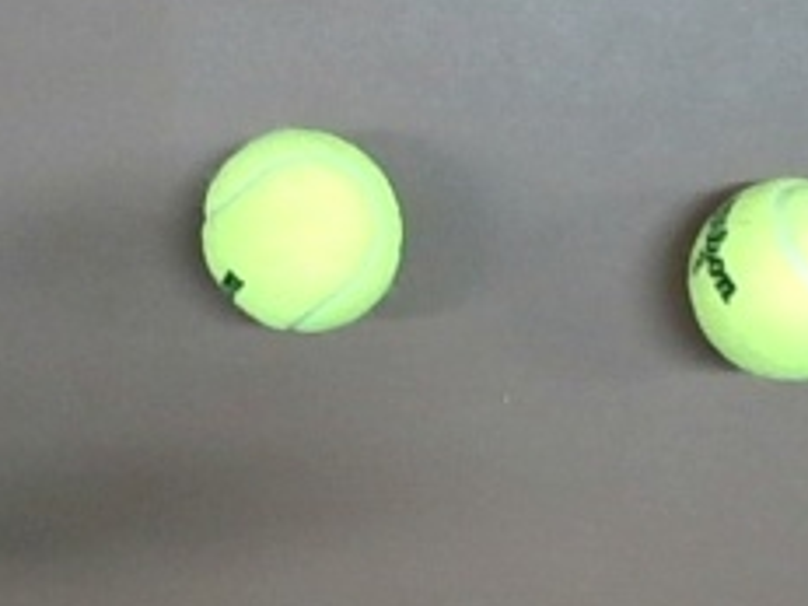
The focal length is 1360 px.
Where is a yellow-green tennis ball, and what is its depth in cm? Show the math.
Position in the image: (792, 260)
Edge pixels: (790, 180), (790, 376)
Size in the image = 376 − 180 = 196 px
True size ≈ 6.5 cm
Depth = focal length × true size / size in the image = 1360 × 6.5 / 196 = 45.1 cm
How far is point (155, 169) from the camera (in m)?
0.48
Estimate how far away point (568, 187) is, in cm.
48.7
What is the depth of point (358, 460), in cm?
50.5
